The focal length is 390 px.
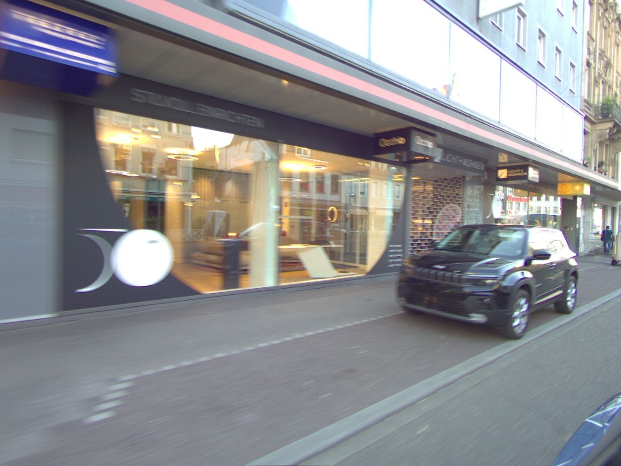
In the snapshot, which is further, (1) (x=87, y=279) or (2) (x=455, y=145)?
(2) (x=455, y=145)

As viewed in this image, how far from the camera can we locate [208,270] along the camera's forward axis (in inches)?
404

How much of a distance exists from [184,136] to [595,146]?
86.5ft

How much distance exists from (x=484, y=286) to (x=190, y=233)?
9000 millimetres

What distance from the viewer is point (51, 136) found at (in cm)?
489

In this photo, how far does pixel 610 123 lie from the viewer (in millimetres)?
24042

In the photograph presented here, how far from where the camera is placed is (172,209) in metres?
12.2

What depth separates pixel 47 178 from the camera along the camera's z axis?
489cm

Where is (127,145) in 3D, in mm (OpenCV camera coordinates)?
(-4198, -1923, 8573)

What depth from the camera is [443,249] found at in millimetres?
6392

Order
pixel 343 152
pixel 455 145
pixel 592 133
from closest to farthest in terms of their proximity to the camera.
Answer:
pixel 343 152 → pixel 455 145 → pixel 592 133

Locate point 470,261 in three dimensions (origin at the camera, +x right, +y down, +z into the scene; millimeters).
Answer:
(2165, 377, 5389)

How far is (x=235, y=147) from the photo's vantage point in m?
8.69

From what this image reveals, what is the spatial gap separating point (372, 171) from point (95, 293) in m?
7.60

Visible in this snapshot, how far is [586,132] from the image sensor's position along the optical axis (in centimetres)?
2276

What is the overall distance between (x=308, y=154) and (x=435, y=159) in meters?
3.45

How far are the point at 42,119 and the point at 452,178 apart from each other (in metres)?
11.9

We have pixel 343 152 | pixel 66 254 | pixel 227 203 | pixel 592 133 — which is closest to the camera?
pixel 66 254

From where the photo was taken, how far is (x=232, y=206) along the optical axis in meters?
12.8

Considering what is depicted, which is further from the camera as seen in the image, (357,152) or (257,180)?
(357,152)

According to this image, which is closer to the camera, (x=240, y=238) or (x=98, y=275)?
(x=98, y=275)

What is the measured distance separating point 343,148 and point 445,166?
429 cm

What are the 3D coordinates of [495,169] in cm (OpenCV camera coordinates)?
(668, -222, 1436)
